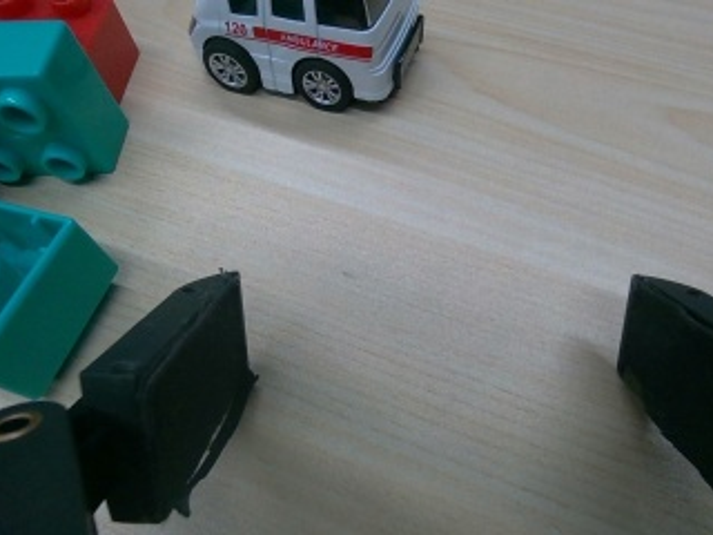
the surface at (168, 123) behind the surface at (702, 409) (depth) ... 77 mm
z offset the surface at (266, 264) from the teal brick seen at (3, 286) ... 23 mm
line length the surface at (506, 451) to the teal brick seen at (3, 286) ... 101 mm
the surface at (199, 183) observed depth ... 130 mm
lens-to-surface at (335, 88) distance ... 133 mm
